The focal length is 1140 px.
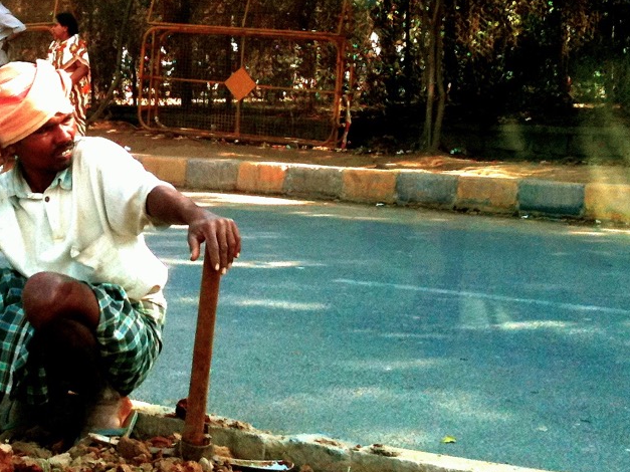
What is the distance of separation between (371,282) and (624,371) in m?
2.07

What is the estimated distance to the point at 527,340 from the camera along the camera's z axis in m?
5.57

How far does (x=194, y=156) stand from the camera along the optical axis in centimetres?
1274

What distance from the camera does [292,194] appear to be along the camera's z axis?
11.3 meters

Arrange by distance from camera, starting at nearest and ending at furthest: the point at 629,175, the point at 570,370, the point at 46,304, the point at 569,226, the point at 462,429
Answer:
the point at 46,304
the point at 462,429
the point at 570,370
the point at 569,226
the point at 629,175

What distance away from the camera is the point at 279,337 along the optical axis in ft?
18.0

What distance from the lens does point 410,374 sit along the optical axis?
4.95 m

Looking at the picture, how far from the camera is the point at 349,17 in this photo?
13.6m

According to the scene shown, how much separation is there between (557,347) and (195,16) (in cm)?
1009

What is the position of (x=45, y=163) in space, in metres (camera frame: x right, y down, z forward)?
(-0.83, -0.22, 3.45)

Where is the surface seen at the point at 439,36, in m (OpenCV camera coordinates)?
(1.43, -2.29, 13.10)

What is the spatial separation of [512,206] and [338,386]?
19.3 feet

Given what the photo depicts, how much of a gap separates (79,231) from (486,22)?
10488mm

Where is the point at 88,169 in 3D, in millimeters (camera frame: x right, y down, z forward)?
(-696, -206, 3471)

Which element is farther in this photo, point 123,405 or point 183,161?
point 183,161

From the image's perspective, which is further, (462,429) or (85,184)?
(462,429)

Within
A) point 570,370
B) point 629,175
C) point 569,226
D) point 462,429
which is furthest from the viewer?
point 629,175

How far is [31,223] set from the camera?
3.58m

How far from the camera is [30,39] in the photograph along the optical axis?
1555 centimetres

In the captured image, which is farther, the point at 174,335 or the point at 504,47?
the point at 504,47

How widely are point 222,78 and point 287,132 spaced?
1.20 meters

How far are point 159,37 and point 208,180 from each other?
3.80 metres

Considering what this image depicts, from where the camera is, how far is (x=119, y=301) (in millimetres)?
3454
